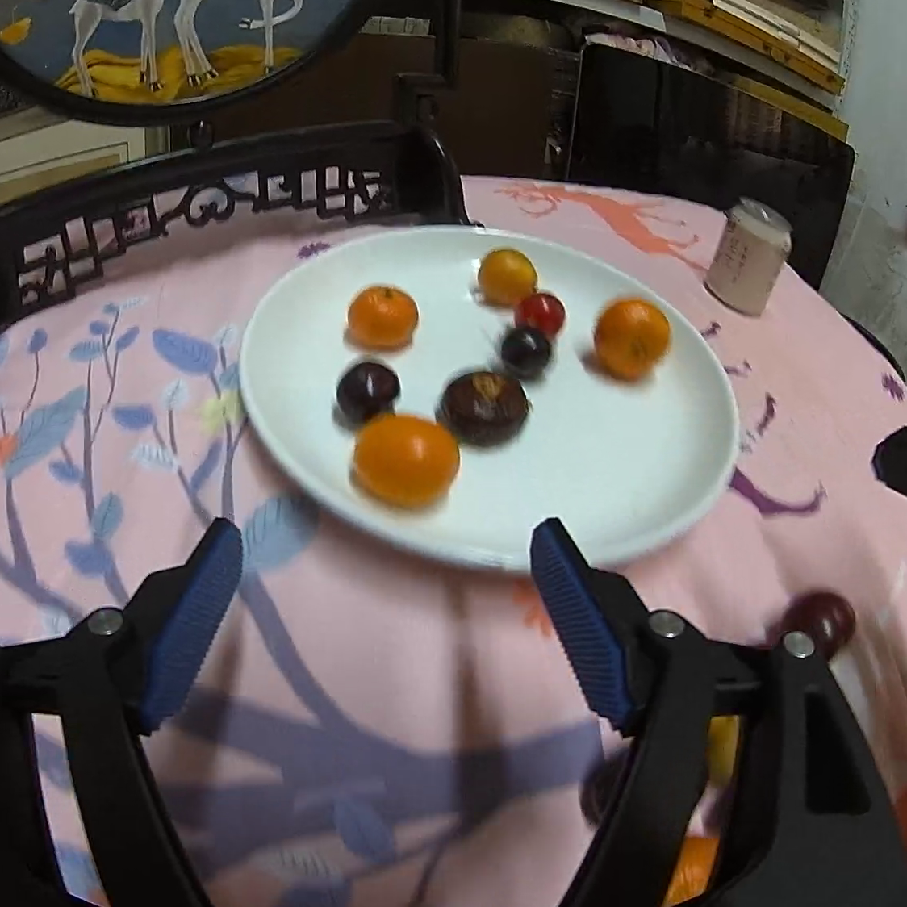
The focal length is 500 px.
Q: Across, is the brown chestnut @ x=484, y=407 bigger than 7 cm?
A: Nope
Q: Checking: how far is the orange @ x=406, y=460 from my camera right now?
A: 7.1 in
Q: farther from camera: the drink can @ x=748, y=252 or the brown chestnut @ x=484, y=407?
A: The drink can
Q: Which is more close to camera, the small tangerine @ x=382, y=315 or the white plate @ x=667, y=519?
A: The white plate
